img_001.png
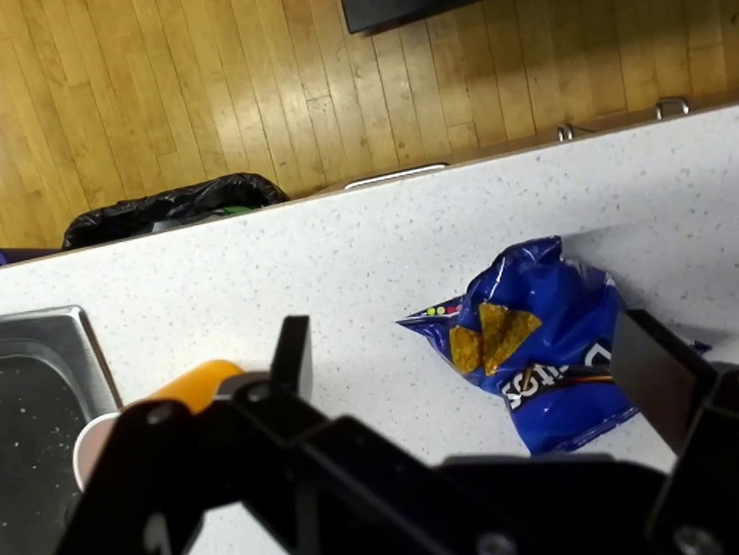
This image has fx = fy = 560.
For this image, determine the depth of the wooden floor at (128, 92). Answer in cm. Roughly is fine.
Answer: 139 cm
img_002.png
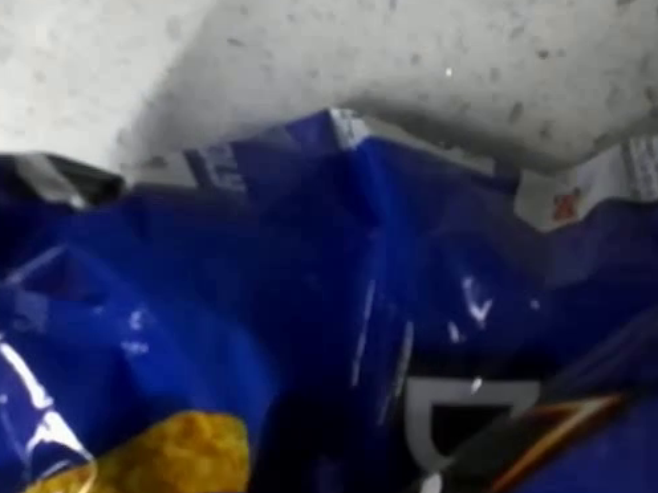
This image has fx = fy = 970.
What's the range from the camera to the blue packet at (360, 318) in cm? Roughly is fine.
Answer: 14 cm
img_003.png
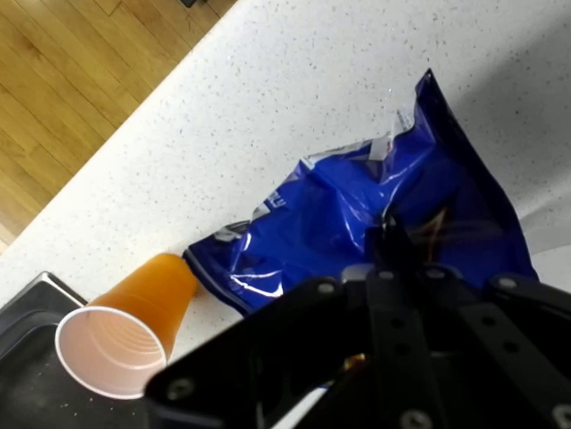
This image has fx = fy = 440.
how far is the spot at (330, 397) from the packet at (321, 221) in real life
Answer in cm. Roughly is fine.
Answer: 9 cm
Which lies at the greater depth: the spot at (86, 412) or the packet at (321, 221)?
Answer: The spot at (86, 412)
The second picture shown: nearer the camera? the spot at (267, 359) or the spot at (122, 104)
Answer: The spot at (267, 359)
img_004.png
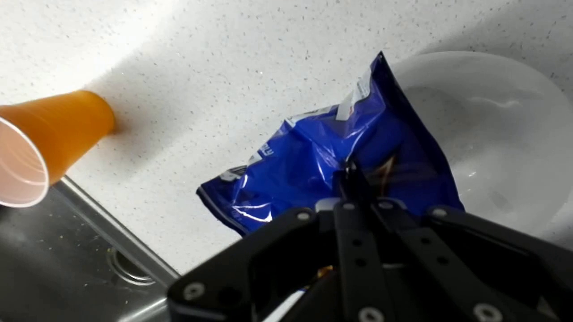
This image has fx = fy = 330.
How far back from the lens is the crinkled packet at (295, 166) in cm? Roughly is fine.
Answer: 17 cm
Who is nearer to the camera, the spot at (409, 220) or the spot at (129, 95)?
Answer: The spot at (409, 220)
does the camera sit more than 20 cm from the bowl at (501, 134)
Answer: Yes
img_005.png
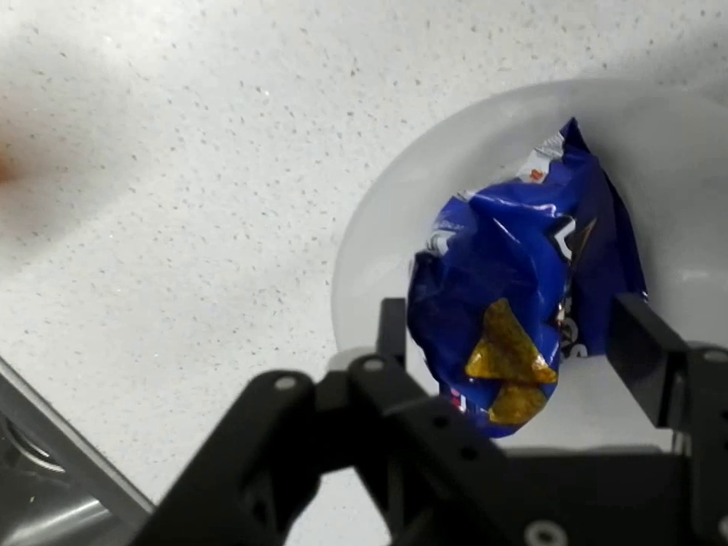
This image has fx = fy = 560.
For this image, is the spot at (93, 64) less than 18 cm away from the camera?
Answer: No
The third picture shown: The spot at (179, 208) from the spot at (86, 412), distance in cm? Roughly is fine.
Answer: 33 cm
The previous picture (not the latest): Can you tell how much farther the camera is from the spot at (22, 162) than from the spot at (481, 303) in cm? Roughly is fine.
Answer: 23 cm
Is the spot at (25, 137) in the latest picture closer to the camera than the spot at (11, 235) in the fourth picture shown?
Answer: Yes
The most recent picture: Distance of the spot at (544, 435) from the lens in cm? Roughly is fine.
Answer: 32 cm
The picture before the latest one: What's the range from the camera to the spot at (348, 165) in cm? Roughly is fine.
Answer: 15 cm
